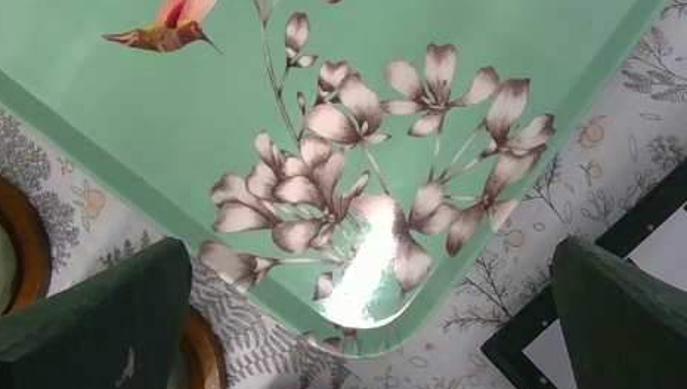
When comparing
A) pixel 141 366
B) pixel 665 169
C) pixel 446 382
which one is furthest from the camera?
pixel 446 382

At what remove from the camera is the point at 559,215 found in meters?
0.337

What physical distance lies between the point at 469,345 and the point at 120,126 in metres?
0.231

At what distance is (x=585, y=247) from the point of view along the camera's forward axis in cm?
12.9

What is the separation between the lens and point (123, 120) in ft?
1.207

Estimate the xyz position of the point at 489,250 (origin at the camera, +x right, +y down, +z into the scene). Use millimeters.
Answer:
(79, 30, 344)

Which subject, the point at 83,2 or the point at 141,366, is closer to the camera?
the point at 141,366

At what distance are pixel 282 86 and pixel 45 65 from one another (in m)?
0.142

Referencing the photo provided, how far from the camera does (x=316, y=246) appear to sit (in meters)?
0.356

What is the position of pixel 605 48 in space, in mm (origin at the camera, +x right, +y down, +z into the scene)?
(136, -76, 323)

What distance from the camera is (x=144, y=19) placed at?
14.20 inches

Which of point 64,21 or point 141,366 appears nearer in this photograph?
point 141,366

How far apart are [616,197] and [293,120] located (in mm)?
178

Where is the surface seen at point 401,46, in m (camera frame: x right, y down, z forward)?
(0.031, -0.080, 0.340)

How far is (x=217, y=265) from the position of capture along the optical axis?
357mm

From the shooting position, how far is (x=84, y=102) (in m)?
0.371

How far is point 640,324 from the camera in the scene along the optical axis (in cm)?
9.8

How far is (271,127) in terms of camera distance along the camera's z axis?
1.161ft

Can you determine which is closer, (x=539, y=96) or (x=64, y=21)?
(x=539, y=96)

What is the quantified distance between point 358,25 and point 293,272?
140 millimetres

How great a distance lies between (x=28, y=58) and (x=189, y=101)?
101 mm

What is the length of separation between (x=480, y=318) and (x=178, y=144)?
7.63 inches

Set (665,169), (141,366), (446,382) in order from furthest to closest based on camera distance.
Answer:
1. (446,382)
2. (665,169)
3. (141,366)
